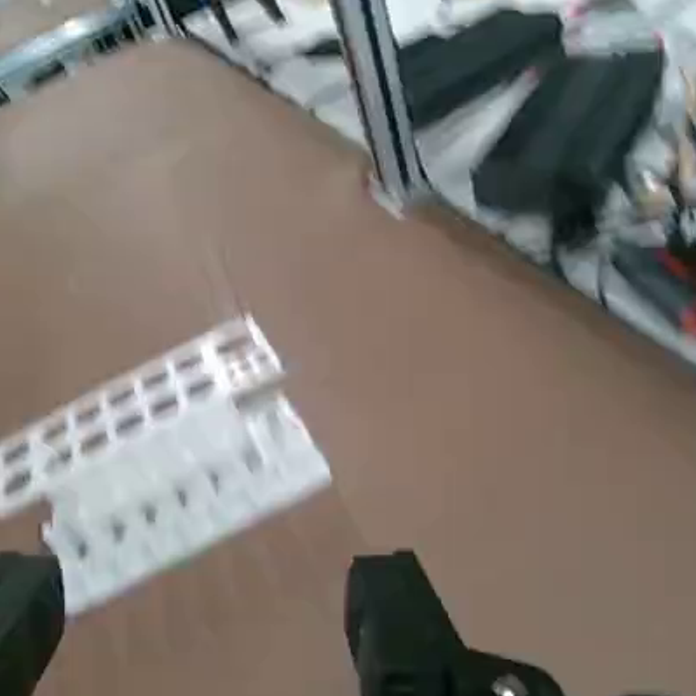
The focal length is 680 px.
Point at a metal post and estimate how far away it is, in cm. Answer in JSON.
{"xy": [360, 9], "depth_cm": 64.0}
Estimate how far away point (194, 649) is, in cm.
44.0
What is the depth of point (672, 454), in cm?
42.6
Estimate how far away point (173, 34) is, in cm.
164.7
